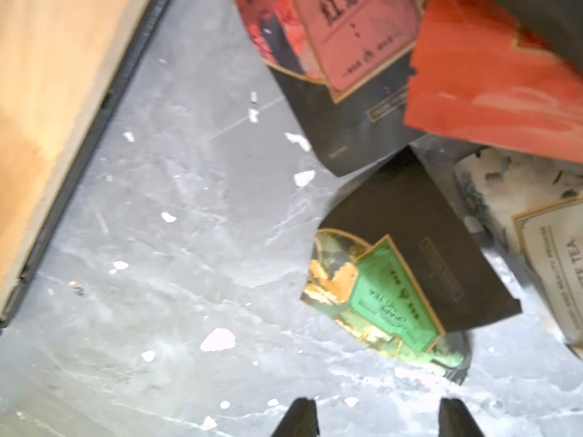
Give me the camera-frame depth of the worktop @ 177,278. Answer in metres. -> 0.205 metres.
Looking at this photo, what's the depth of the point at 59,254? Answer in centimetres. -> 25.3 centimetres.
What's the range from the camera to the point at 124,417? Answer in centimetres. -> 29.8 centimetres.
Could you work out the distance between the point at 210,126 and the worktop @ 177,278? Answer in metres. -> 0.083 metres.
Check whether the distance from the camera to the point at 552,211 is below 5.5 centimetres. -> Nope.
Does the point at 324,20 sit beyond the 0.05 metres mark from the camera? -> Yep.
